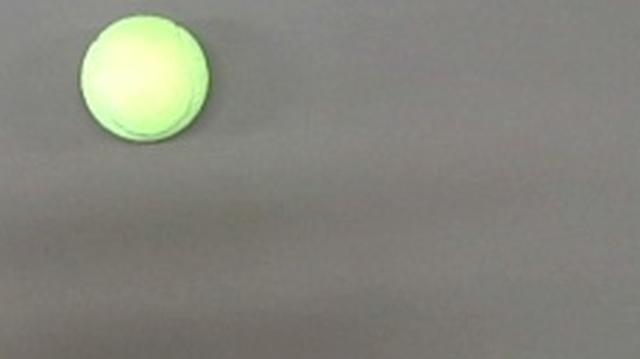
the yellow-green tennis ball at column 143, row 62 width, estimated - 6 centimeters
